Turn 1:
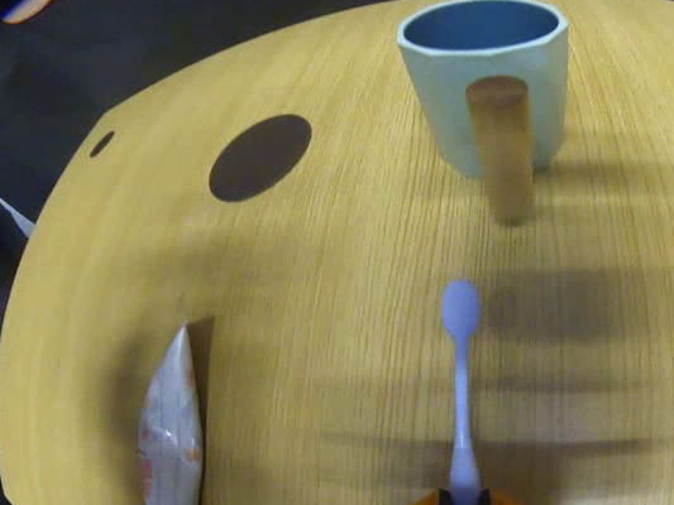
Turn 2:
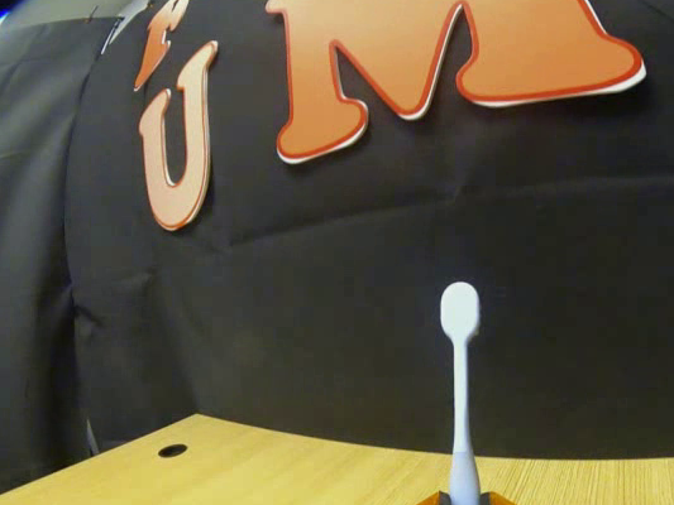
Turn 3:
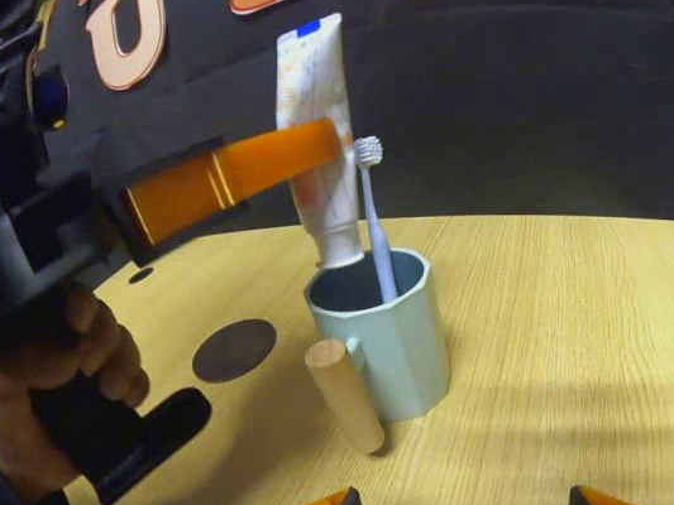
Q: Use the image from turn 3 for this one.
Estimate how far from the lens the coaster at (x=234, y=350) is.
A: That's 38.7cm.
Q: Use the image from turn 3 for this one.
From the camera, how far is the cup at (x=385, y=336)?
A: 21.5cm.
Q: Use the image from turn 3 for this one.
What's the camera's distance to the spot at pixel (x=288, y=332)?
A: The camera is 38.7cm from the spot at pixel (x=288, y=332).
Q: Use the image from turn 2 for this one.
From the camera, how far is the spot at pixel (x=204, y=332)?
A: About 62.1cm from the camera.
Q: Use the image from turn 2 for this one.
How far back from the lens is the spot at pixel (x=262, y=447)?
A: I'd say 51.3cm.
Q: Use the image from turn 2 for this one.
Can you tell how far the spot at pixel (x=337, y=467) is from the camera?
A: Close to 41.0cm.
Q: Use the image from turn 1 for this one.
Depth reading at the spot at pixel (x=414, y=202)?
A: Depth: 23.1cm.
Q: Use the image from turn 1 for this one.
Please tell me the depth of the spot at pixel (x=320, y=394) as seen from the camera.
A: Its depth is about 19.6cm.
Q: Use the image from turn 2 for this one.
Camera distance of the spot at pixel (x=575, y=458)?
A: I'd estimate 28.6cm.
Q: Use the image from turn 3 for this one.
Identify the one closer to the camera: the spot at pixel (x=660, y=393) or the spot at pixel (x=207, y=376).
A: The spot at pixel (x=660, y=393) is closer to the camera.
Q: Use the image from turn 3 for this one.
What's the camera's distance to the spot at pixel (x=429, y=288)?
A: It's about 22.7cm away.
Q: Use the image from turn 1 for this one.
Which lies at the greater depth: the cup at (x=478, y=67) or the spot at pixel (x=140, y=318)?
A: It would be the spot at pixel (x=140, y=318).
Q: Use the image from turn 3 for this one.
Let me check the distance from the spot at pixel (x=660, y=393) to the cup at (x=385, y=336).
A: Roughly 18.4cm.
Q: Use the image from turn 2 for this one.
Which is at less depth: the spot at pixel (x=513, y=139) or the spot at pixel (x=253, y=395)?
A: Pretty sure it's the spot at pixel (x=513, y=139).
